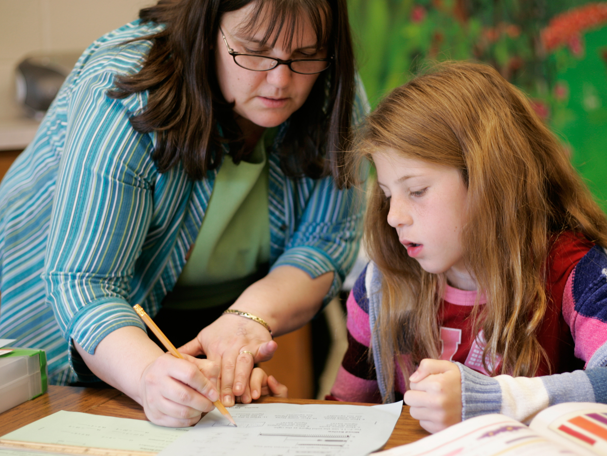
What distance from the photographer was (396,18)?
2.36 meters

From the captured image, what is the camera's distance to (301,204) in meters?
1.16

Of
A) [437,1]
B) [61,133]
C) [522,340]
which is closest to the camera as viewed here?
[522,340]

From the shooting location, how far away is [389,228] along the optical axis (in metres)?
1.02

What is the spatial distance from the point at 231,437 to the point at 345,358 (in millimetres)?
404

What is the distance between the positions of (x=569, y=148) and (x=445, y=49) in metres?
0.68

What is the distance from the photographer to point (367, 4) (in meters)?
2.34

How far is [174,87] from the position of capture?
0.94 m

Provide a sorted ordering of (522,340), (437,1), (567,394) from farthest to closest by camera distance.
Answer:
(437,1), (522,340), (567,394)

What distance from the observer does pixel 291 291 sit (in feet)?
3.36

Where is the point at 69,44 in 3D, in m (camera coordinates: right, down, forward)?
(-1.01, -0.79, 2.56)

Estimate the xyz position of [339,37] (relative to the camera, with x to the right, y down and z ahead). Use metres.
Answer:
(0.06, -0.31, 0.95)

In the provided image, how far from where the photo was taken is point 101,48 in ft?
3.40

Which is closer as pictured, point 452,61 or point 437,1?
point 452,61

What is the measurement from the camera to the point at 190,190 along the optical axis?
1007 millimetres

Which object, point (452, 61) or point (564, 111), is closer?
point (452, 61)

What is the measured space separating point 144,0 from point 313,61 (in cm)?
203

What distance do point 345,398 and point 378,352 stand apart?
110 millimetres

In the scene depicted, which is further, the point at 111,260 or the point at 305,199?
the point at 305,199

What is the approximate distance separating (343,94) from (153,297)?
0.49 m

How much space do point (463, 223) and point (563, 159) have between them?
0.68 ft

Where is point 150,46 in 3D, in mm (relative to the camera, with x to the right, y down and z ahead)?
(-258, -306, 997)

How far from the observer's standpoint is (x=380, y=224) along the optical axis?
1033 millimetres
